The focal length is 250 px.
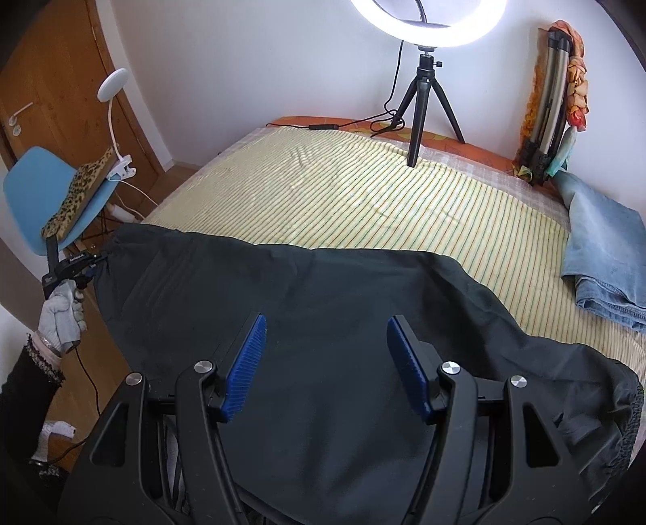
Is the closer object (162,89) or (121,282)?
(121,282)

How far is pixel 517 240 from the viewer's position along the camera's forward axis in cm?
25.8

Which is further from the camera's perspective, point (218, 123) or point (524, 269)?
point (218, 123)

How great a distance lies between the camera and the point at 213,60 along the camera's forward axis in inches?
23.63

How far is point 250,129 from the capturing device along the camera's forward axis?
790 millimetres

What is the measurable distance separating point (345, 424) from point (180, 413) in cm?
16.6

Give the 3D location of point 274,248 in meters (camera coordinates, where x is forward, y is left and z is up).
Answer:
(0.304, 0.060, 0.007)

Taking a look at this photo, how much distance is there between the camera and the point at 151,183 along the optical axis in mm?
1362

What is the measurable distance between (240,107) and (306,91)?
0.310 m

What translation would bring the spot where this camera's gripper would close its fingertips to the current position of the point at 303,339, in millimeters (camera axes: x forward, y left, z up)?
(94, 19, -43)

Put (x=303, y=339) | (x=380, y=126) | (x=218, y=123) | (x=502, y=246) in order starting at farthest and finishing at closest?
1. (x=218, y=123)
2. (x=380, y=126)
3. (x=502, y=246)
4. (x=303, y=339)

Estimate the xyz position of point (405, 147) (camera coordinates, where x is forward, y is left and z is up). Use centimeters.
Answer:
(41.6, -15.2, 19.9)

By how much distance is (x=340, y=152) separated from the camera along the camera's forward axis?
43.8 centimetres

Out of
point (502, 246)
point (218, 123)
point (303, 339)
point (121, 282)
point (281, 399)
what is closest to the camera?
point (281, 399)

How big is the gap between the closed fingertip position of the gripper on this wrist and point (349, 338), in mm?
96

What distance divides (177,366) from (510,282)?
0.389 m

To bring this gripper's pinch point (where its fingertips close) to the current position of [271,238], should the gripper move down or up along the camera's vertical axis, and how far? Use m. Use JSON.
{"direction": "up", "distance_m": 0.058}

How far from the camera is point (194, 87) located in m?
0.758

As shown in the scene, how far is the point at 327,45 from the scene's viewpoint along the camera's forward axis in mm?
418

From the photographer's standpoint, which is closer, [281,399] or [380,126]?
[281,399]

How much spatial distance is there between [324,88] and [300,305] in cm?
54.3

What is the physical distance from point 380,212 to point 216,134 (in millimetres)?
943

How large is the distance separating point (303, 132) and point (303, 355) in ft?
1.584

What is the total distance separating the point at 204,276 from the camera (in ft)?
0.963

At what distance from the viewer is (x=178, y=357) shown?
0.231 meters

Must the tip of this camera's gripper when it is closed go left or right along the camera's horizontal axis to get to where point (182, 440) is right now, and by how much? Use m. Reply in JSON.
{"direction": "left", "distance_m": 0.037}

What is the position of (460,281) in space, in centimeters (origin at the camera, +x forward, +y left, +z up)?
(20.7, -12.7, -2.5)
